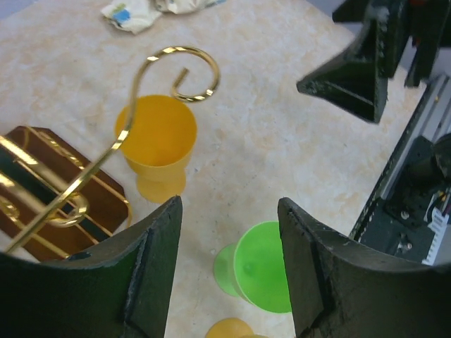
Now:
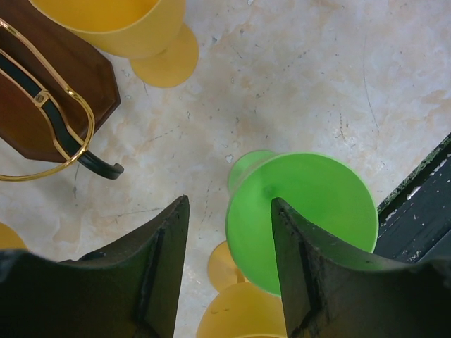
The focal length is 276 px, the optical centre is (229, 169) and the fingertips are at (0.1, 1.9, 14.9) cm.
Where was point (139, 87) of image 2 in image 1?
[143, 204]
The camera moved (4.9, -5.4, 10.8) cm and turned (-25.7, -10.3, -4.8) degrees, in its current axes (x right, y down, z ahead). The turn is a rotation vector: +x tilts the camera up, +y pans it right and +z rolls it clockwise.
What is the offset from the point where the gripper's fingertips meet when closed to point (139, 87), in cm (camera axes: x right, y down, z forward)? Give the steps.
Match in image 1: (143, 204)
Lens distortion: small
With the camera's turn undone = (143, 204) rotated by (25.7, 10.3, 4.8) degrees = (196, 72)
Disparity in x = 196 - 139 = 57 px
Pixels from centre = 196 - 229 = -33 px
Depth = (focal length * move right - pixels from centre * move ahead) / disparity = (276 * 4.9 - (-33) * 10.8) / 57 = (1352.4 - (-356.4)) / 57 = 1708.8 / 57 = 30.0 cm
Right of the camera = (x - centre x) * depth / focal length = (139 - 229) * 30.0 / 276 = -9.8 cm
Down from the camera = (y - centre y) * depth / focal length = (87 - 169) * 30.0 / 276 = -8.9 cm
From the fingertips = (right, down, depth) - fingertips = (-9.8, -8.9, 30.0) - (0.1, 1.9, 14.9) = (-9.9, -10.8, 15.1) cm
Is that point where the fingertips would close? no
